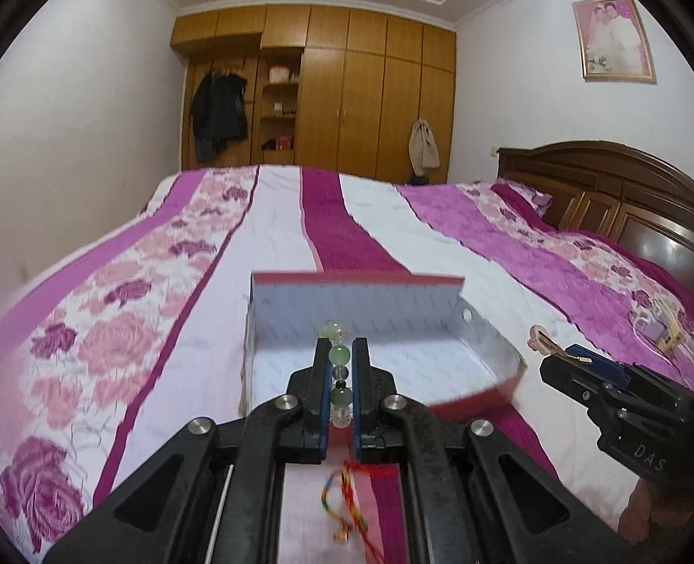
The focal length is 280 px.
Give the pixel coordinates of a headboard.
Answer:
[618, 190]

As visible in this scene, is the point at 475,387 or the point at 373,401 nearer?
the point at 373,401

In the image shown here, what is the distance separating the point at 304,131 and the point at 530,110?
77.58 inches

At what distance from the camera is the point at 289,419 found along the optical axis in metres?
0.070

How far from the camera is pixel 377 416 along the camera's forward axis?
0.240 feet

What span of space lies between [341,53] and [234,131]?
139.2cm

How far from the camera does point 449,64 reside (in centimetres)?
216.1

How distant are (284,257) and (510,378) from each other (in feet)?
1.503

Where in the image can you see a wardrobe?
(345, 89)

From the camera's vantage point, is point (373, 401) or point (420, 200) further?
point (420, 200)

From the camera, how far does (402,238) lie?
76.7 cm

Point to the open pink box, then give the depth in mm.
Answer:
(272,317), 316 mm

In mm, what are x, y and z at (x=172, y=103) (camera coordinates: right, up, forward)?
(-1861, 1917, 2103)

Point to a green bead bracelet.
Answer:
(339, 353)

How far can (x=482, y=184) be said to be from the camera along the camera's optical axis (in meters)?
1.554

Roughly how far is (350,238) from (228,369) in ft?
1.696

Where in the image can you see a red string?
[349,504]

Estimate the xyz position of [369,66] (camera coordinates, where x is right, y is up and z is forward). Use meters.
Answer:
(0.233, 2.079, 2.104)

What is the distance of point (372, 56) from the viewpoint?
6.749 feet

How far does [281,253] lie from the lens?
0.570 m

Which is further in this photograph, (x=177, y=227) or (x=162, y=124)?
(x=162, y=124)

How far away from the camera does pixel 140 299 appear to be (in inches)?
13.23
